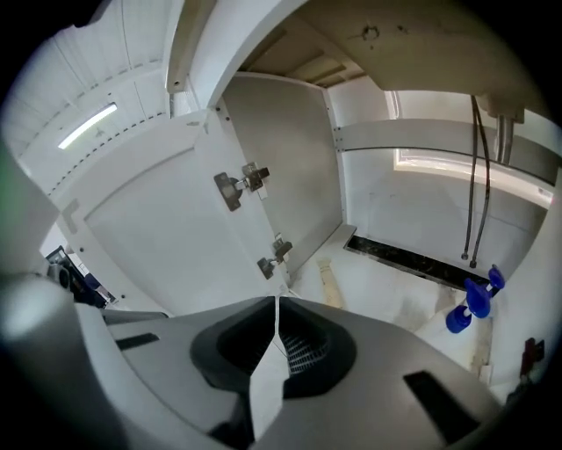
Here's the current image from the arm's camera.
Operator: What's the camera depth reading for the spot at 226,276 in inches? Tell me briefly.
Robot: Looking through the camera, the spot at 226,276 is about 9.4 inches away.
Operator: From where this photo was taken, how far away is the spot at 159,228 in inches? Tell me briefly.
Robot: Relative to the camera, the spot at 159,228 sits at a depth of 5.9 inches.
Operator: I need to know if the spot at 378,219 is closer than 30 inches to the camera.
Robot: yes
Operator: Camera distance of the spot at 398,227 in inches? Tell me briefly.
Robot: The estimated depth of the spot at 398,227 from the camera is 17.5 inches.
